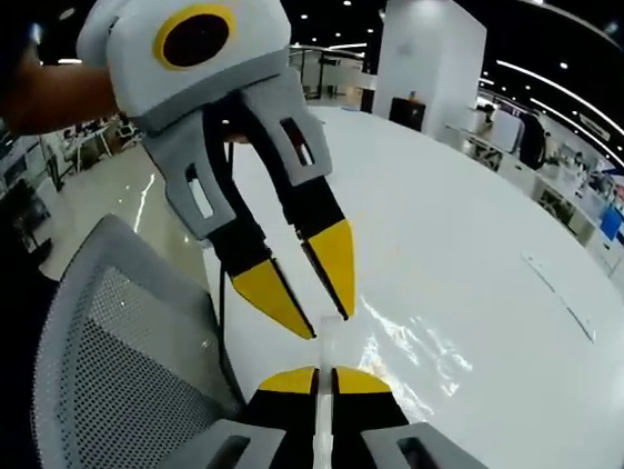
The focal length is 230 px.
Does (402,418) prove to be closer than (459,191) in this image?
Yes

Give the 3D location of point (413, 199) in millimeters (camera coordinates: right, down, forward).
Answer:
(231, -83, 498)

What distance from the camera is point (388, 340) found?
23.4 cm

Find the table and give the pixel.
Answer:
(555, 292)

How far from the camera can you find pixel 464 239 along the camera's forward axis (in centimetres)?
39.5

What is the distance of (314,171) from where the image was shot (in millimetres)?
103

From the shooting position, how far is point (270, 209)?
1.402 feet

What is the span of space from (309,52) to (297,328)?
6248 millimetres

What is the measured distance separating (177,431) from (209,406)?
1.97 inches

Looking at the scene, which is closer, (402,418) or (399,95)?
(402,418)

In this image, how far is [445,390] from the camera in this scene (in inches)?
7.11

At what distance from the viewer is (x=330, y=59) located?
4.54 meters

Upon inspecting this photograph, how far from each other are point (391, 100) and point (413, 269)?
2887 millimetres

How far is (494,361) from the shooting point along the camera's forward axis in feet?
0.65

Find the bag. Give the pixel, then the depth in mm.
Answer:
(412,341), 232 mm

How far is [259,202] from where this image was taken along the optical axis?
1.453 ft

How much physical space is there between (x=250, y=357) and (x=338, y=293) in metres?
0.16

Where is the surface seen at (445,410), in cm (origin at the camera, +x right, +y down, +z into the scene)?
(13.8, 18.0, 16.2)

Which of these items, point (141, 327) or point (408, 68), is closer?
point (141, 327)
